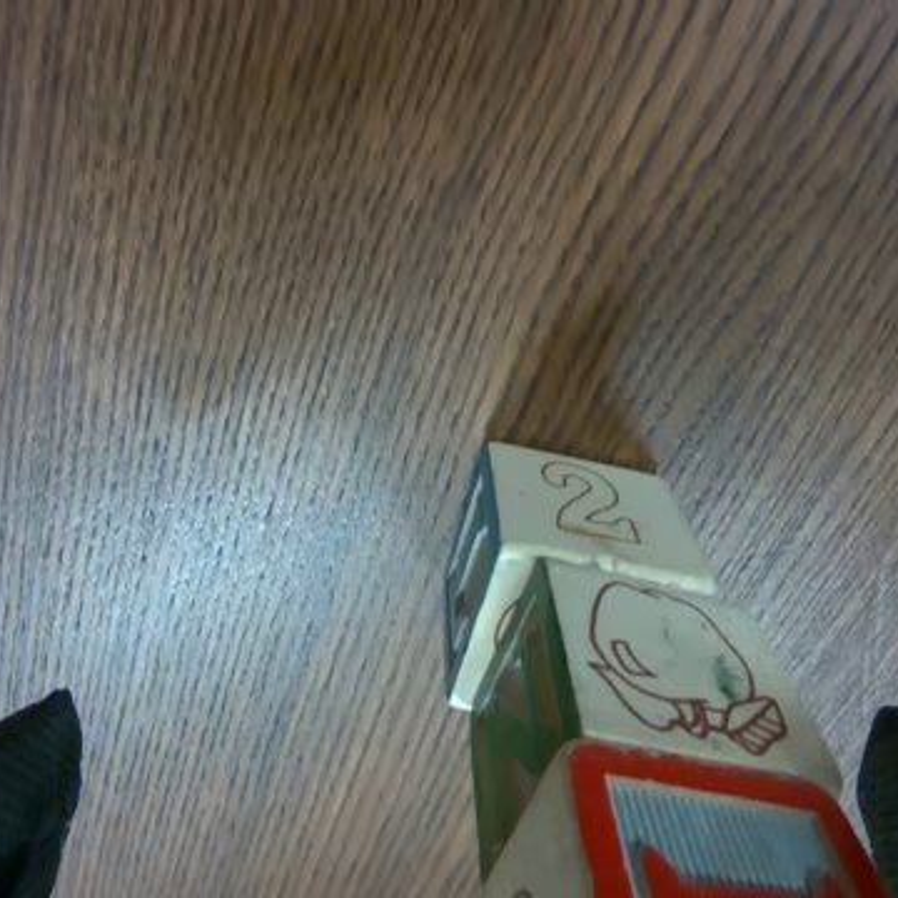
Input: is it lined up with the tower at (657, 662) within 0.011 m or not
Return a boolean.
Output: false
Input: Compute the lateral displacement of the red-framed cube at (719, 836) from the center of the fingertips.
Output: Around 2.2 cm to the right.
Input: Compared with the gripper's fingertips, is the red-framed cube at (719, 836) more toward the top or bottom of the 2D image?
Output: The red-framed cube at (719, 836) is closer to the bottom edge than the gripper's fingertips.
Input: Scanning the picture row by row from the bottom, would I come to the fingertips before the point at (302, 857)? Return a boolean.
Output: False.
